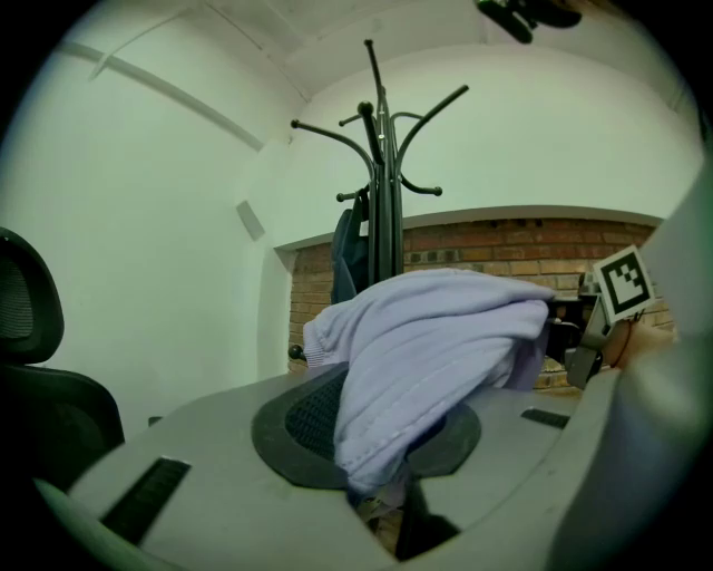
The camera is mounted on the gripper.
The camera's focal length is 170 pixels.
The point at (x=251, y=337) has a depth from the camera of 80 cm.
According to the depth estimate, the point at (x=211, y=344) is 66 cm from the camera.
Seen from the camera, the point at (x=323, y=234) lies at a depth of 72 cm.
